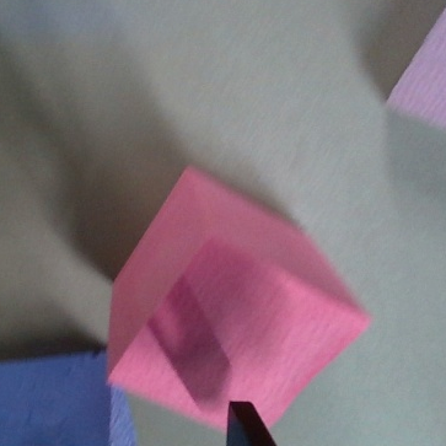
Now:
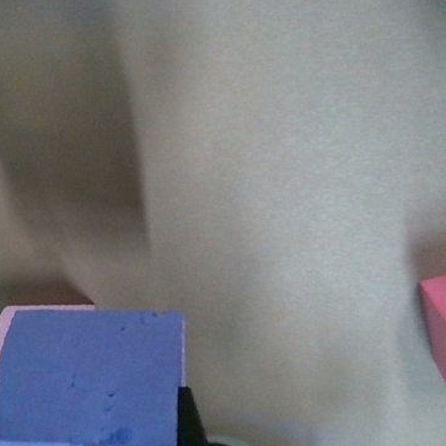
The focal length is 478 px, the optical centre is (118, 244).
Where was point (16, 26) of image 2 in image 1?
out of view
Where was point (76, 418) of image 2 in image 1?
moved
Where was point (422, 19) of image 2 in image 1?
out of view
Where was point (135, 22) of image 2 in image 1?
out of view
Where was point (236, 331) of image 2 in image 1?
out of view
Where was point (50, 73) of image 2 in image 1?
out of view
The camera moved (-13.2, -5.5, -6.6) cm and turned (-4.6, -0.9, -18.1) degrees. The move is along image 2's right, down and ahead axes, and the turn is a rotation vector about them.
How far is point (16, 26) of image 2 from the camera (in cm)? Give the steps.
Match in image 1: out of view, so can't triangulate
Depth: about 21.9 cm
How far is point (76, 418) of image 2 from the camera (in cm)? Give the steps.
Match in image 1: it moved, so can't triangulate
Depth: about 12.8 cm
